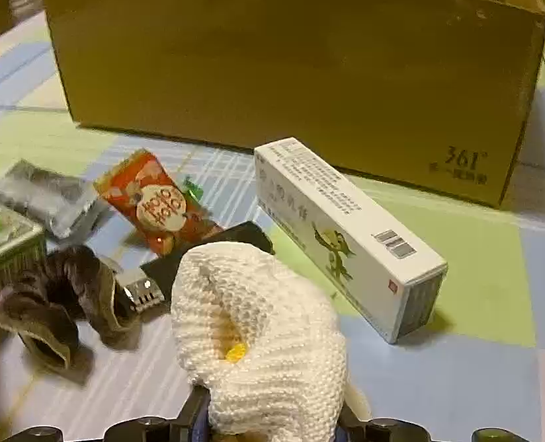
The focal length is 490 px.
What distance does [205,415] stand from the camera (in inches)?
4.45

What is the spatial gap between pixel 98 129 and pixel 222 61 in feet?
0.46

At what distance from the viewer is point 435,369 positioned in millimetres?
205

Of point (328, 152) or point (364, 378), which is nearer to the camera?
point (364, 378)

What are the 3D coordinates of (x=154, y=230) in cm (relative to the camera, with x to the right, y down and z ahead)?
(-6.2, 0.5, 25.7)

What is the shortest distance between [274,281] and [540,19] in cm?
20.1

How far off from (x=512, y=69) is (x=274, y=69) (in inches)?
5.48

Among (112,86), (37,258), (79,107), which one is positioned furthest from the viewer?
(79,107)

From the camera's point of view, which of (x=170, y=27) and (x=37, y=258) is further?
(x=170, y=27)

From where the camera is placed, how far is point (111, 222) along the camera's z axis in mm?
288

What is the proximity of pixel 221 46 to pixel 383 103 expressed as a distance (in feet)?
0.34

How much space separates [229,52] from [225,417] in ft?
0.79

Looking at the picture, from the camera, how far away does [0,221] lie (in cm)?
22.7

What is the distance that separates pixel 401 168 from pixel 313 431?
23.0 centimetres

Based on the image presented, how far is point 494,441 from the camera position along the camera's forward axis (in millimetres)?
79

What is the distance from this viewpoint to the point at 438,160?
29.2cm

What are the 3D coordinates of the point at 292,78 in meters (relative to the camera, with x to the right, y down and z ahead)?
(0.012, -0.088, 0.294)

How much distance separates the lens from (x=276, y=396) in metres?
0.11

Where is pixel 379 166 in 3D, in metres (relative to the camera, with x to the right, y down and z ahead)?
(0.068, -0.036, 0.311)

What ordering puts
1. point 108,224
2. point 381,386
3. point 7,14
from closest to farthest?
point 381,386, point 108,224, point 7,14

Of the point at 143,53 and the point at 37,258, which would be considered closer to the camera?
the point at 37,258

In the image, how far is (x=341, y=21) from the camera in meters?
0.26

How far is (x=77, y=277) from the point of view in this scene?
0.21 meters
